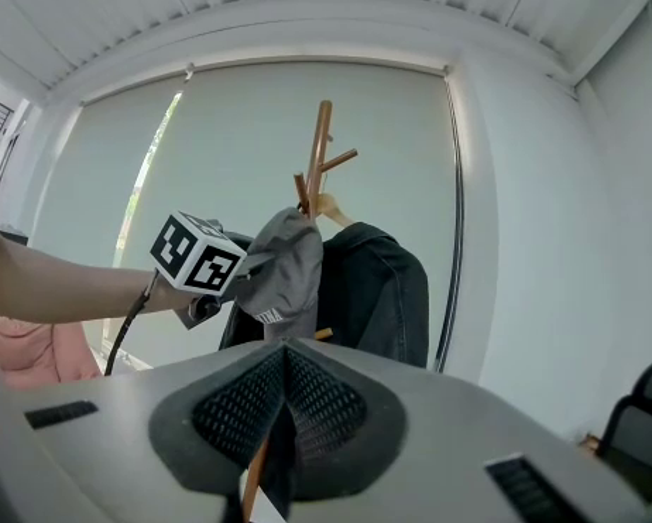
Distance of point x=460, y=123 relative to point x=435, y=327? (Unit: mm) 1044
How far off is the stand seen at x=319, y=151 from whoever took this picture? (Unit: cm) 45.9
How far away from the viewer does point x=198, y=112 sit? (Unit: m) 0.987
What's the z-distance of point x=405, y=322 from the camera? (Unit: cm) 28.8
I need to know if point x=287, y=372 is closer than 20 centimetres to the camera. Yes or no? yes
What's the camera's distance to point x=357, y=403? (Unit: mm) 71
